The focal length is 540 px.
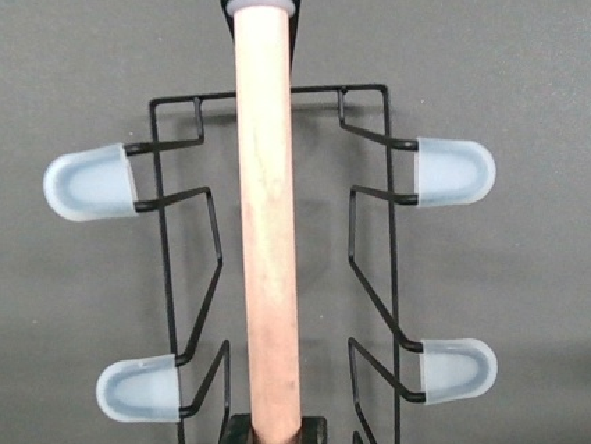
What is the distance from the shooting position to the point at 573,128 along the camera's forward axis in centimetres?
34.6

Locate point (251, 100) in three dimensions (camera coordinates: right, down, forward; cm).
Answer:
(-1.1, -3.0, 13.6)

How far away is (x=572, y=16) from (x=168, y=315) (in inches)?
12.36

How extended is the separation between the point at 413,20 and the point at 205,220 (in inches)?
6.98

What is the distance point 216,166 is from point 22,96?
12.0 centimetres

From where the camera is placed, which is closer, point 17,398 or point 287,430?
point 287,430

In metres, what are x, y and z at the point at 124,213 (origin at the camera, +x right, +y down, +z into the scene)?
(-0.049, -0.002, 0.158)

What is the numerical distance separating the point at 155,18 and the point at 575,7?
0.851 feet

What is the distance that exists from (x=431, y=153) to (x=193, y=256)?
8.11 inches

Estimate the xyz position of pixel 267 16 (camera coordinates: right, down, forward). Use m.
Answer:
(-0.007, -0.049, 0.134)

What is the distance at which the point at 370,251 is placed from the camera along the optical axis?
34.1 centimetres

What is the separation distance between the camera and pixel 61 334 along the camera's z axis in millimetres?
333

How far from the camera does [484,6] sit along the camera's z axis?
340mm

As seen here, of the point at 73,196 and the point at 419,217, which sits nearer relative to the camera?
the point at 73,196

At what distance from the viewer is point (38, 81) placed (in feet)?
1.078

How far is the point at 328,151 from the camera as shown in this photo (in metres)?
0.338

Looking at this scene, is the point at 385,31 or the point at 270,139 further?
the point at 385,31

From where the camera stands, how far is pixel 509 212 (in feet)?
1.132

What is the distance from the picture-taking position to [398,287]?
1.124 ft

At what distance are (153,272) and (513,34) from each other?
269 millimetres

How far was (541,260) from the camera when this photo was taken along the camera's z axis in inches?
13.66
